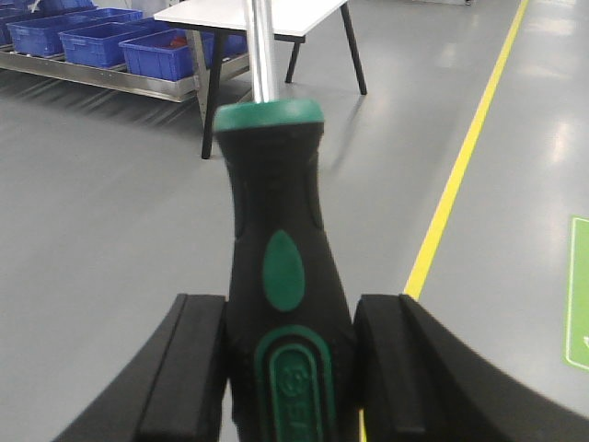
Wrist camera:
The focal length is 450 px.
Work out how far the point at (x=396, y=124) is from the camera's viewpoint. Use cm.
249.2 cm
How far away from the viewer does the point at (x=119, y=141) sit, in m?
2.470 m
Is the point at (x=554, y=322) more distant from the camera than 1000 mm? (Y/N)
Y
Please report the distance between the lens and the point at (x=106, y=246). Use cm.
181.4 cm
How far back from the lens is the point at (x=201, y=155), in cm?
232.1 cm
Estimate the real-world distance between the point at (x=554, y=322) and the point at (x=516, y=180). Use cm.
79.1 cm
